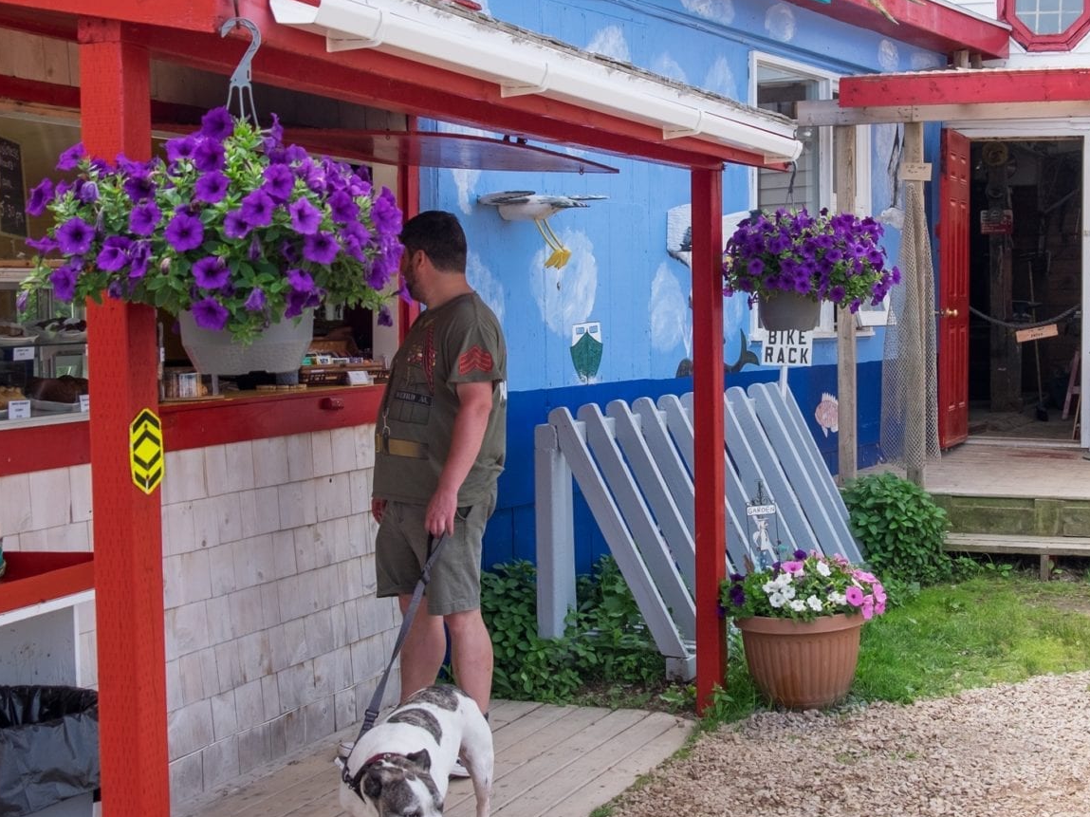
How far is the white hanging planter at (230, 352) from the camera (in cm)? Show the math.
Opposite edges: (181, 341), (311, 339)
Physical size ≈ 25.1 cm
Size in the image = √((311 - 181)² + (341 - 339)²) = 130 px
Focal length ≈ 1450 px
Depth = focal length · physical size / size in the image = 1450 · 25.1 / 130 = 280.0 cm
